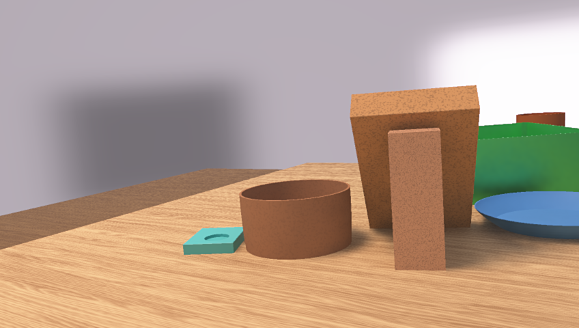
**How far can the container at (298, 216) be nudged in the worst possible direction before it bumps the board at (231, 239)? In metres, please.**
0.008 m

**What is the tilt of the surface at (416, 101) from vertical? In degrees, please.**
49°

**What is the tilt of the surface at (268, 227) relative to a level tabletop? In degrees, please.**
89°

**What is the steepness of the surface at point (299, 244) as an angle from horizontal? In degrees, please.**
87°

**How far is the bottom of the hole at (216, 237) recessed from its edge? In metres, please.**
0.004 m

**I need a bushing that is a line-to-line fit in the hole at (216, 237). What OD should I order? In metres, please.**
0.032 m

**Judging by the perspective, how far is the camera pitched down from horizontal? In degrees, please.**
7°

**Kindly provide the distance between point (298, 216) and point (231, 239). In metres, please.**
0.111 m

